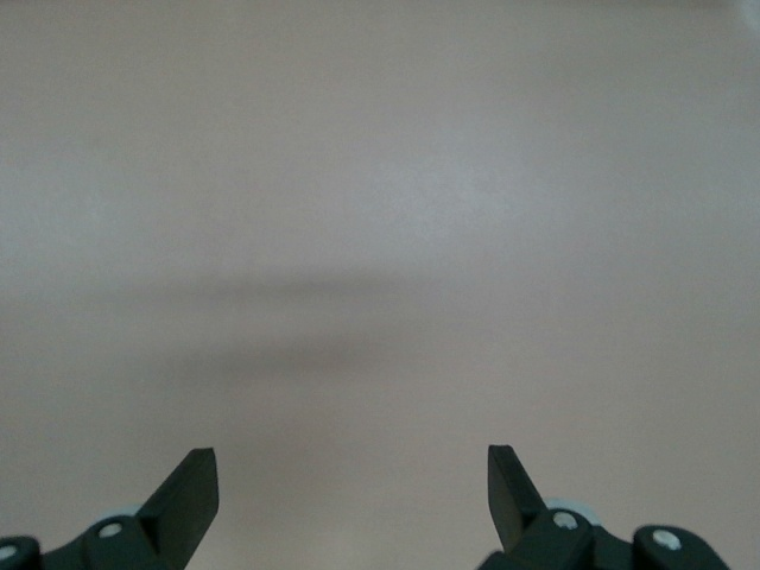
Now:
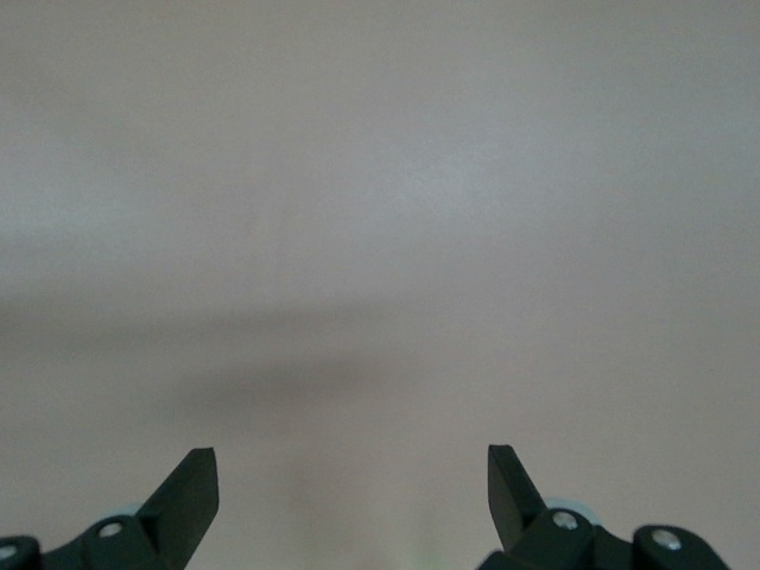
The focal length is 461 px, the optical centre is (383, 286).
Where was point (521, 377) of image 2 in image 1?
[481, 444]
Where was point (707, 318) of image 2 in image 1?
[671, 396]
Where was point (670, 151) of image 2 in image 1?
[643, 226]
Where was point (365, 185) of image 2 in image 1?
[331, 243]
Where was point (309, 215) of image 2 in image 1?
[272, 269]
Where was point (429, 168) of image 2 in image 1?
[397, 229]
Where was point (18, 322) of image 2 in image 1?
out of view
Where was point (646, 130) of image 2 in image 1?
[620, 204]
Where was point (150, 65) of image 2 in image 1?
[115, 107]
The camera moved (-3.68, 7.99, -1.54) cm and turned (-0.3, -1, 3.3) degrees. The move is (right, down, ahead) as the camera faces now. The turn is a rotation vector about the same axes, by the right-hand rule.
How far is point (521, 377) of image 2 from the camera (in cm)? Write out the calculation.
In image 1: (481, 444)
Lens distortion: small
Without the rotation = (481, 444) rotated by (0.3, 1, -3.3) degrees = (498, 436)
Shift in y = 436 - 377 = 59 px
Pixels from centre = 436 - 286 = 150 px
Depth = (focal length * move down - pixels from centre * move ahead) / shift = (461 * 7.99 - 150 * (-1.54)) / 59 = (3683.39 - (-231)) / 59 = 3914.39 / 59 = 66.3 cm
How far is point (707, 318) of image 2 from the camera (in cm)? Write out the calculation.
In image 1: (671, 396)
Lens distortion: small
Without the rotation = (671, 396) rotated by (0.3, 1, -3.3) degrees = (688, 378)
Shift in y = 378 - 318 = 60 px
Pixels from centre = 378 - 286 = 92 px
Depth = (focal length * move down - pixels from centre * move ahead) / shift = (461 * 7.99 - 92 * (-1.54)) / 60 = (3683.39 - (-141.68)) / 60 = 3825.07 / 60 = 63.8 cm
